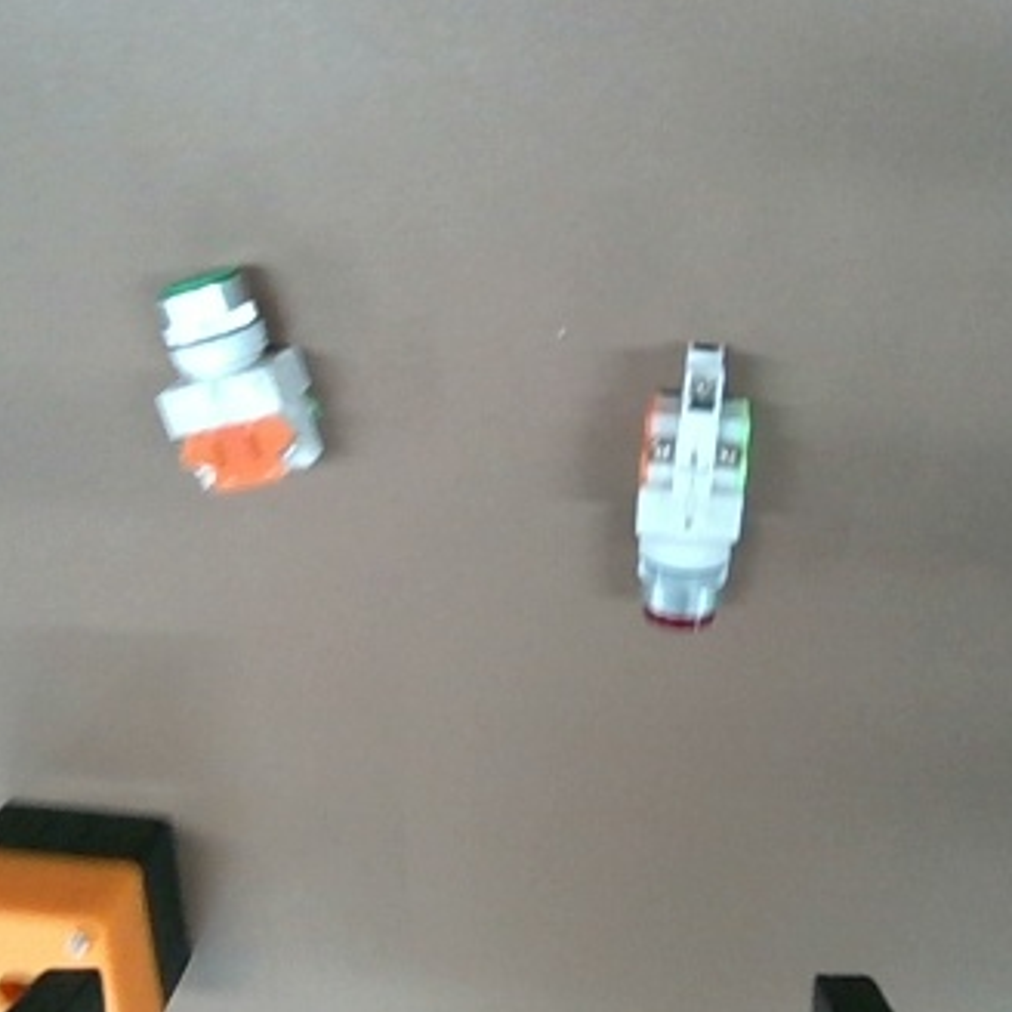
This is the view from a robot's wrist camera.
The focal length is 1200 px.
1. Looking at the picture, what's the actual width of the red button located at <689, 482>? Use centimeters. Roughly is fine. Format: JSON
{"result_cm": 3}
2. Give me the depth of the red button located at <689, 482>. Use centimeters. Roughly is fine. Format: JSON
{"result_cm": 34}
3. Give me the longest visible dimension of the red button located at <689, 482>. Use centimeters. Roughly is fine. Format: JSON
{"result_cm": 9}
